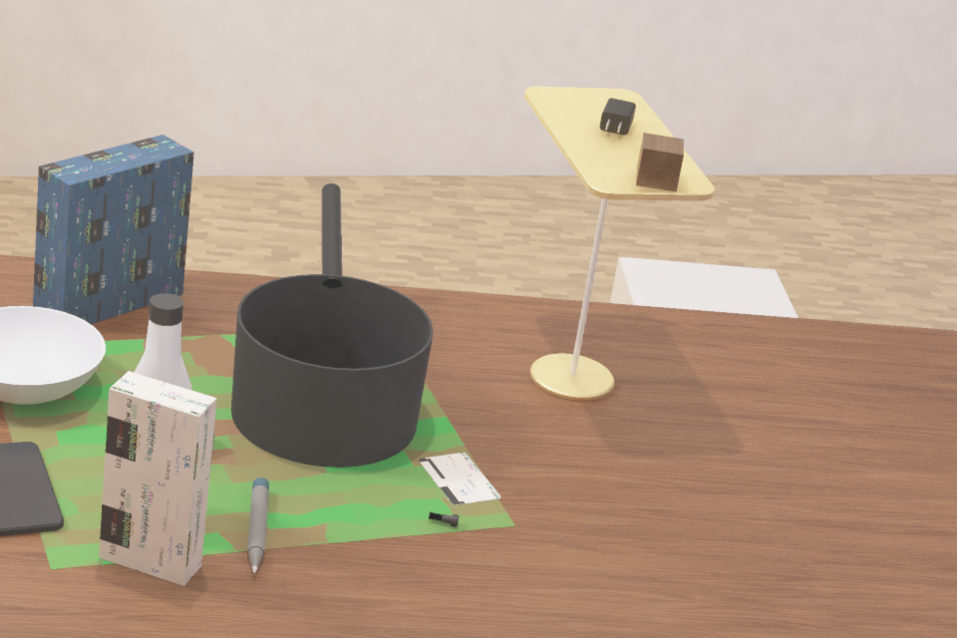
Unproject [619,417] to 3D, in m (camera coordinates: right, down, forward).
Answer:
(0.153, 0.106, 2.223)

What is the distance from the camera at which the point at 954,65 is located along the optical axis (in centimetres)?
517.7

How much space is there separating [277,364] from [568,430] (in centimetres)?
34.8

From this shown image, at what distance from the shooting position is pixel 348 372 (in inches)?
78.75

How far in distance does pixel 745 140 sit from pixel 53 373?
3.21 metres

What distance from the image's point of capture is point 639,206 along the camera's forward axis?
4.89m

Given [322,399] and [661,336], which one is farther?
[661,336]

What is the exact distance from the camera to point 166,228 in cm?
226.3

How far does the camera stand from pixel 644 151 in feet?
6.63

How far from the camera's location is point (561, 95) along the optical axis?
2225mm

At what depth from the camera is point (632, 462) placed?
2144mm

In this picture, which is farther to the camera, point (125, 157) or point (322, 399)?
point (125, 157)

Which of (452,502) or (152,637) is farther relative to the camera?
(452,502)

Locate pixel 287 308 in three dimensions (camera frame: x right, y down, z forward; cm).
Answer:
(-20.2, -1.1, 216.8)

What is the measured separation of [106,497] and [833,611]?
0.69 metres

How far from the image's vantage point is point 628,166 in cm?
207.8

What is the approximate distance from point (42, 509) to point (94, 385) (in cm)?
24.7
